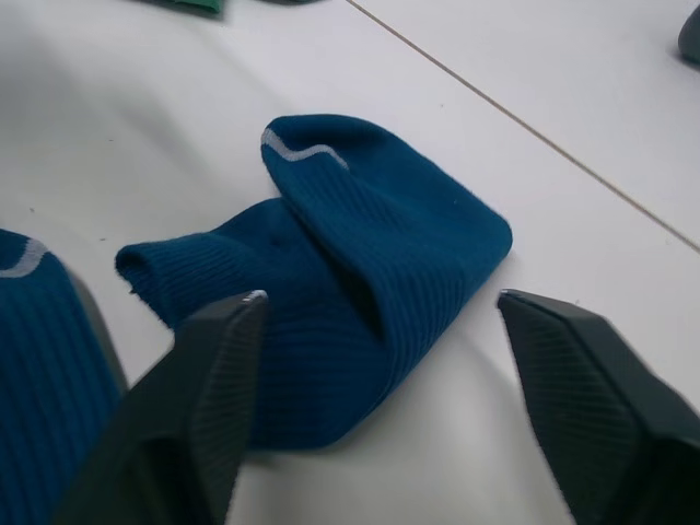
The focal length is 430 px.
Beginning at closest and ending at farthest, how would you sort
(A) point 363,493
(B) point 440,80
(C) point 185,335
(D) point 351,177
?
(C) point 185,335, (A) point 363,493, (D) point 351,177, (B) point 440,80

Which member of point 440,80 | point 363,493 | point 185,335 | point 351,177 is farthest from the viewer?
point 440,80

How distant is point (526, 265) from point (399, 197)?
5.2 centimetres

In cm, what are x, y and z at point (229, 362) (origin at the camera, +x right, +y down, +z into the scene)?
(-2.1, 1.7, 7.3)

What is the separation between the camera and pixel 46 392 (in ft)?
0.337

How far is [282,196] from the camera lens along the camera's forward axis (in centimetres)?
15.0

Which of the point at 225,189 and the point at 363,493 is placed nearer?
the point at 363,493

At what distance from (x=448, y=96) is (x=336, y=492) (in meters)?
0.196

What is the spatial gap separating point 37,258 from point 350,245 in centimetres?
9.3

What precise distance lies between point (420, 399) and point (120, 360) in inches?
3.26

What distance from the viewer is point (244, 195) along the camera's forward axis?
16.2 cm

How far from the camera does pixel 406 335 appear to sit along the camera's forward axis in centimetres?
11.2

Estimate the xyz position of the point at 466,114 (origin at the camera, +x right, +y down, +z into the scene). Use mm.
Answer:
(59, -74, 217)

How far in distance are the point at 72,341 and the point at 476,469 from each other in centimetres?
11.0

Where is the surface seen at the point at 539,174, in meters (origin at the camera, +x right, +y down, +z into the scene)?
(0.085, -0.038, 0.192)

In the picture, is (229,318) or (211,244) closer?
(229,318)

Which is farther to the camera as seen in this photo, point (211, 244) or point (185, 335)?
point (211, 244)

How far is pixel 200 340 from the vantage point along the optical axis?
7.2cm

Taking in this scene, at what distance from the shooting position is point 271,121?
0.571ft

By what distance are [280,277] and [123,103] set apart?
0.128 m

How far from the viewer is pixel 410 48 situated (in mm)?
253

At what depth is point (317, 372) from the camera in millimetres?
111

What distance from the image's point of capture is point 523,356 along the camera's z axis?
9.1 cm
